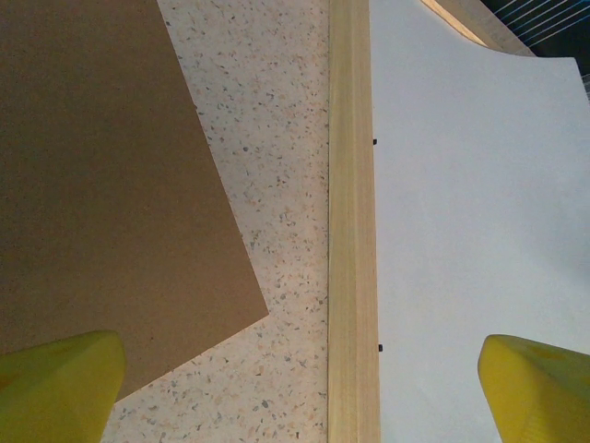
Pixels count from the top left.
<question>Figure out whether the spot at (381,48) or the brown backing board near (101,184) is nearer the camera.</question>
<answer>brown backing board near (101,184)</answer>
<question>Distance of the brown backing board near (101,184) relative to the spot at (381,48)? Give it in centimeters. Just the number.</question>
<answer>26.0</answer>
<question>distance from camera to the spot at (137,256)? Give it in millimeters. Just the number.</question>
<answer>166</answer>
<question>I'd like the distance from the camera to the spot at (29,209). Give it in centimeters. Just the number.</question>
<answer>14.5</answer>
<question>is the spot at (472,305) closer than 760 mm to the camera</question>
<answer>Yes.</answer>
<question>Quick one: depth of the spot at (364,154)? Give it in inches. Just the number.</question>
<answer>9.4</answer>
